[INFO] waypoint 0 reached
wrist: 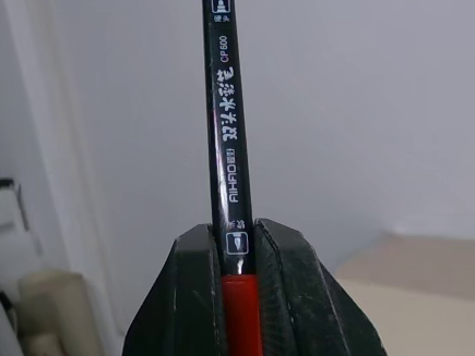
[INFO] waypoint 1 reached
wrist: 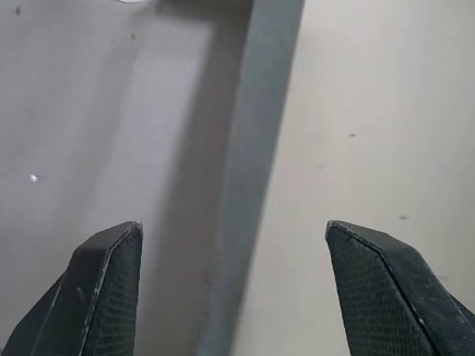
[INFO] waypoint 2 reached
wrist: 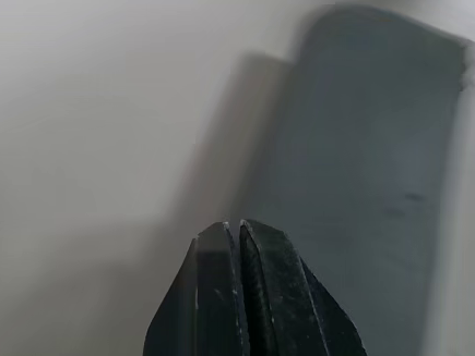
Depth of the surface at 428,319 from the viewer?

around 4.8 inches

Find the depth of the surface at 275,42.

around 6.8 inches

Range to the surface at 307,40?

around 6.8 inches

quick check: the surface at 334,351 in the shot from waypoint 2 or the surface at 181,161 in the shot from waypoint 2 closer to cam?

the surface at 334,351 in the shot from waypoint 2

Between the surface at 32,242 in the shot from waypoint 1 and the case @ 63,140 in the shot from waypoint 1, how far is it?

around 1.6 inches

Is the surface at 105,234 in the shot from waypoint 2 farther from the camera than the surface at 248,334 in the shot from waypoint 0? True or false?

true

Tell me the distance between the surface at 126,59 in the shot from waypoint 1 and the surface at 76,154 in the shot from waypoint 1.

around 1.8 inches

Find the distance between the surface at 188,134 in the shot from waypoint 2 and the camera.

around 5.8 inches

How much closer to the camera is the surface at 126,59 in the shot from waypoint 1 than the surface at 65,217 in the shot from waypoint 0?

40.4 inches

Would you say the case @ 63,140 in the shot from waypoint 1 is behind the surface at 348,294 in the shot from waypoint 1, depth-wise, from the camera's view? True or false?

true

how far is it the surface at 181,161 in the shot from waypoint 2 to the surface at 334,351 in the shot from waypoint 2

around 3.6 inches

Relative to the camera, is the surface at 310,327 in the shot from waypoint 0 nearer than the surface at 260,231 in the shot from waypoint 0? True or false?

true

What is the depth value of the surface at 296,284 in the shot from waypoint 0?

around 2.8 inches

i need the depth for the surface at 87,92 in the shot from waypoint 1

around 6.5 inches

